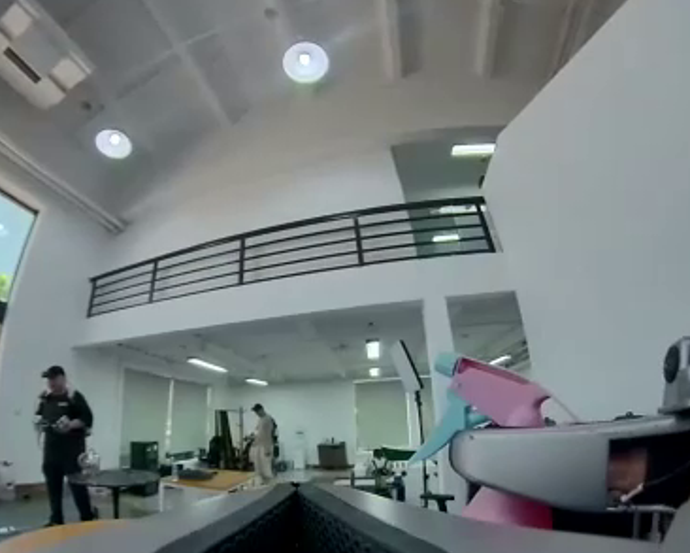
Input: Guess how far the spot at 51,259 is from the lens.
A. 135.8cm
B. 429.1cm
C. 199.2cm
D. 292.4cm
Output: D
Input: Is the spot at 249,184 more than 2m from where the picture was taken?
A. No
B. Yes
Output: B
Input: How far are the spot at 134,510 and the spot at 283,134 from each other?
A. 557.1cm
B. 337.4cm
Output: A
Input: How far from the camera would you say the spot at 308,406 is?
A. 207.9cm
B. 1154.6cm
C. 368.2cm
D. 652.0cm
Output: D
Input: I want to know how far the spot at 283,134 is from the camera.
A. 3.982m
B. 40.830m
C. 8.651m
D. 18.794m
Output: A
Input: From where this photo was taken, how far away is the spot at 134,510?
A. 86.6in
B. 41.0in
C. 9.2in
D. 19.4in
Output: A
